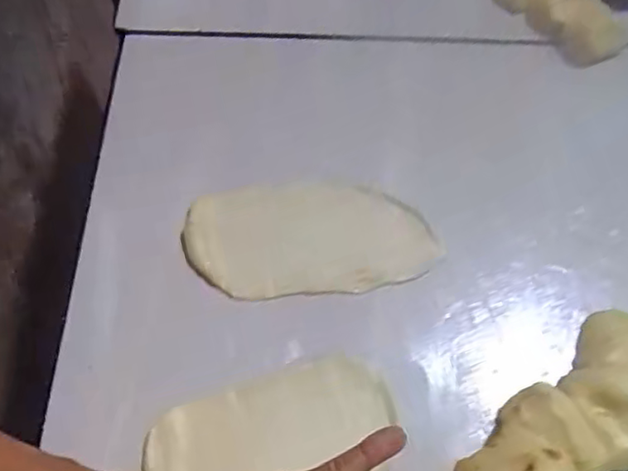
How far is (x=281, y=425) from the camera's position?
1.146 feet

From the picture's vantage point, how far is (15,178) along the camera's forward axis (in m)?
0.99

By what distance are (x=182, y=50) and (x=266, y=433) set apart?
29.8 centimetres

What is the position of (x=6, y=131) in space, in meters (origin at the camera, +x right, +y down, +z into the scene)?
(-0.468, -0.158, 0.926)

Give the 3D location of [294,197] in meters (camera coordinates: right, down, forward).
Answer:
(-0.013, -0.025, 0.413)

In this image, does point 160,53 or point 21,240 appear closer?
point 160,53

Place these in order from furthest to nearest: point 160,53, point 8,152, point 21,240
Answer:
1. point 21,240
2. point 8,152
3. point 160,53

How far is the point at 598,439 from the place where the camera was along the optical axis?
0.33 meters

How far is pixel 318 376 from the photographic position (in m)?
0.36

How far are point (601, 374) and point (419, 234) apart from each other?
0.435 ft

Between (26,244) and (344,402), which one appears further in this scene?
(26,244)

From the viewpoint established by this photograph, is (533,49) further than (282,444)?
Yes

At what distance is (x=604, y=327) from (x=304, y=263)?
18.4 cm

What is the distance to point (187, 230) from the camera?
0.39 meters

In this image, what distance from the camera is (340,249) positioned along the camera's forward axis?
395 millimetres

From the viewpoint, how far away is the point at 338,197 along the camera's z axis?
0.41 m

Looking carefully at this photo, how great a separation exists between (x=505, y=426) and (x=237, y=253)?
189 mm

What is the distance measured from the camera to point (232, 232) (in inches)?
15.68

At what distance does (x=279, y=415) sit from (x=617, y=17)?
0.41 m

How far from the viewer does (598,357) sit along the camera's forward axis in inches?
13.99

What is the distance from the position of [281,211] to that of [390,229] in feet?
0.24

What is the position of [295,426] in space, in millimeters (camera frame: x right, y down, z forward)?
(-11, 110, 350)

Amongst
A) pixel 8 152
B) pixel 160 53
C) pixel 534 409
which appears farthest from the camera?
pixel 8 152
